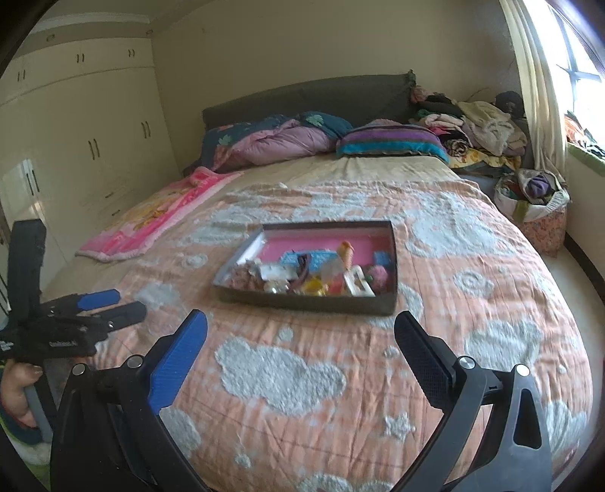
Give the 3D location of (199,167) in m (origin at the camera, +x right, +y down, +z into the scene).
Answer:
(-0.677, -0.539, 1.375)

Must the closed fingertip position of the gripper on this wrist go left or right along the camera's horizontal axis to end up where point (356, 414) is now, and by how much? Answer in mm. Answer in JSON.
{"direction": "right", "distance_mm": 59}

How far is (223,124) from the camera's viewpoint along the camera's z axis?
2.099 meters

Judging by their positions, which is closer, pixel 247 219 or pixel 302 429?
pixel 302 429

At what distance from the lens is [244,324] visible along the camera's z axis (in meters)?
0.338

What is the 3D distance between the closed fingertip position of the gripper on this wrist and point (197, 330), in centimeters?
5.9

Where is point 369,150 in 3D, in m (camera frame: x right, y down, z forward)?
(0.373, -0.532, 1.144)

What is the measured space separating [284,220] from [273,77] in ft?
6.911

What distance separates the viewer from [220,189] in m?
1.137

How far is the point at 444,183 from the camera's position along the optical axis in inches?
25.59

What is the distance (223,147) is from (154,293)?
1181mm

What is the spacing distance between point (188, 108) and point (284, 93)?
127.3cm

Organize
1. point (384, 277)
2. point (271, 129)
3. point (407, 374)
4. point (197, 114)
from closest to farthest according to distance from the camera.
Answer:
1. point (407, 374)
2. point (384, 277)
3. point (271, 129)
4. point (197, 114)

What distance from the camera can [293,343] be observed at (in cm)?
30.0

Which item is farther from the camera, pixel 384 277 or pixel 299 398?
pixel 384 277

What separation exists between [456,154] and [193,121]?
2.744 m

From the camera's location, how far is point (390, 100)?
1.627 metres

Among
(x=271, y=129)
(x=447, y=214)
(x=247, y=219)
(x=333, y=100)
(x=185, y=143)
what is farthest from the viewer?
(x=185, y=143)

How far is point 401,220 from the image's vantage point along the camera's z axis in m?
0.527

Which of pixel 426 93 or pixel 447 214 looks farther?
pixel 426 93

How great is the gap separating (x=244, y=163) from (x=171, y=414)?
144.9cm

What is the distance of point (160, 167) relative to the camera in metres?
2.391

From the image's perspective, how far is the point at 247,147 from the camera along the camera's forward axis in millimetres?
1334

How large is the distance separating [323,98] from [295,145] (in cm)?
88.1

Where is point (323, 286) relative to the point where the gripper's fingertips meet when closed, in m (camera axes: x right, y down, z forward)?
(0.033, 0.021, 0.223)

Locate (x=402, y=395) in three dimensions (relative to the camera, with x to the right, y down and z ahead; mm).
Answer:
(113, 164, 204)

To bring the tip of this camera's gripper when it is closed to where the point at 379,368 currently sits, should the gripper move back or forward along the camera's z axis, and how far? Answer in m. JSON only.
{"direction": "forward", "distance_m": 0.112}
